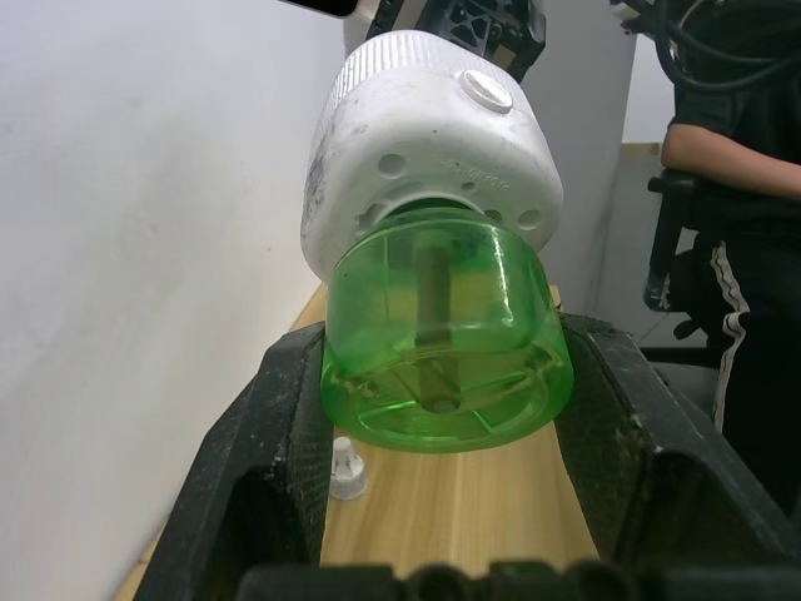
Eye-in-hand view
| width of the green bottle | 3.9 cm. |
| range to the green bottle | 8.0 cm. |
